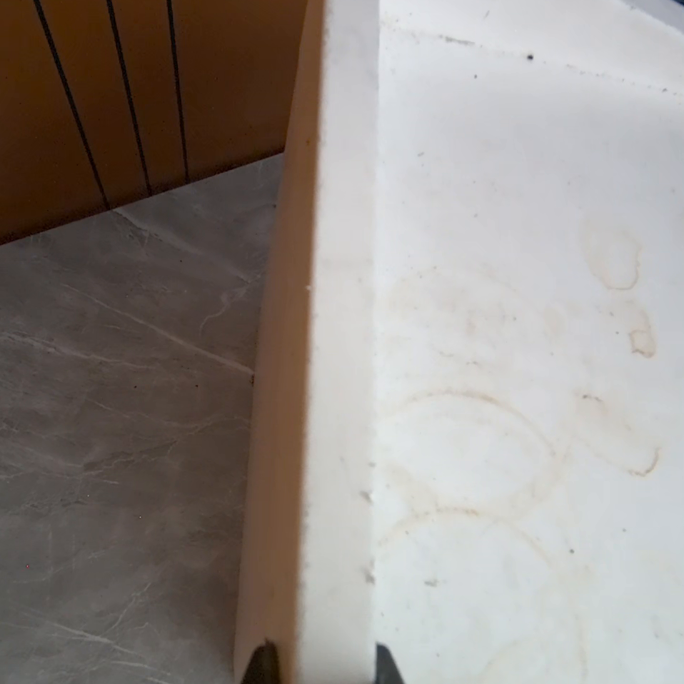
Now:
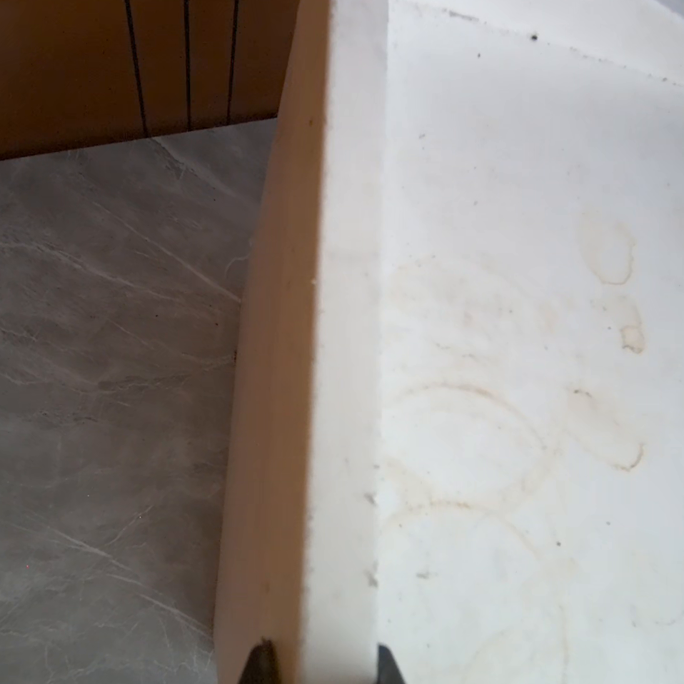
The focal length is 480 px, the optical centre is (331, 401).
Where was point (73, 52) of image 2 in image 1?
[21, 143]
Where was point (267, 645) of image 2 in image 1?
on the gripper
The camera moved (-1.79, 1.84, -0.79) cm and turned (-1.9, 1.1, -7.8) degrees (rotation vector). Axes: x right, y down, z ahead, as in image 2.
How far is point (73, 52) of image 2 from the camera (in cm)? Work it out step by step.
Same point in image 1: (21, 143)
Lens distortion: small, but non-square pixels can throw off triangulation
Estimated depth ≈ 32.4 cm
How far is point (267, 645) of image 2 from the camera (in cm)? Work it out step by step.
Same point in image 1: it moves with the camera, so can't triangulate
Estimated depth ≈ 8.6 cm
